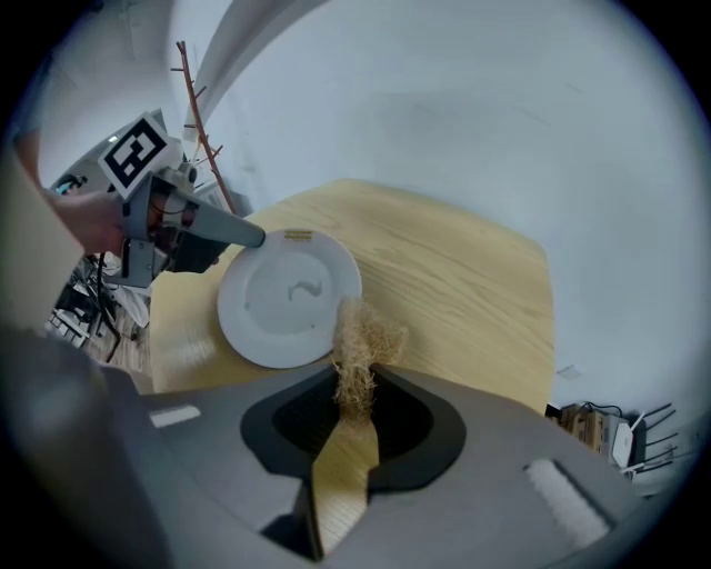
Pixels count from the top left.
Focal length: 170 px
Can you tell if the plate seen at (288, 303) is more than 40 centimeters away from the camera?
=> No
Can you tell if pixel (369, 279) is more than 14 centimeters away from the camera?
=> Yes
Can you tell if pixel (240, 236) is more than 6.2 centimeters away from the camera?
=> Yes
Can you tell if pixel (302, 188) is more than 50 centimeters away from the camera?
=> Yes
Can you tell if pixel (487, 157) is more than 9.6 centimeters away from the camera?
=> Yes
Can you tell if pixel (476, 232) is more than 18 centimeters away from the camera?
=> Yes
